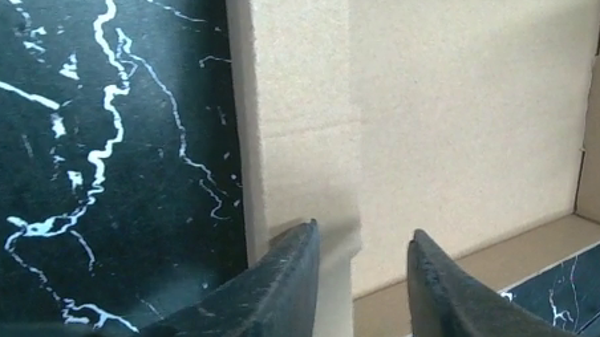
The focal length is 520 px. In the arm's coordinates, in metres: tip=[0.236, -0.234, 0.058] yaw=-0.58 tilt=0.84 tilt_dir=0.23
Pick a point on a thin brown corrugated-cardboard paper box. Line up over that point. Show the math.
Thin brown corrugated-cardboard paper box: pixel (448, 20)
Spot straight below the gripper: (335, 225)
Offset right in the picture ≈ 0.070 m
Offset up in the picture ≈ 0.059 m
Picture right, in the arm's axes = (cos(yaw), sin(yaw)) = (cos(-0.58), sin(-0.58)) = (0.836, -0.548)
Picture up, in the arm's axes = (-sin(yaw), cos(yaw)) = (0.548, 0.836)
Move = offset right × picture right + offset up × picture up = 0.070 × (0.836, -0.548) + 0.059 × (0.548, 0.836) = (0.091, 0.011) m
Goal = tip + move = (0.236, -0.234) + (0.091, 0.011) = (0.327, -0.223) m
Distance to move = √(0.091² + 0.011²) = 0.092 m
Lined up before the move (within 0.02 m)? 0.092 ≥ 0.02, so no
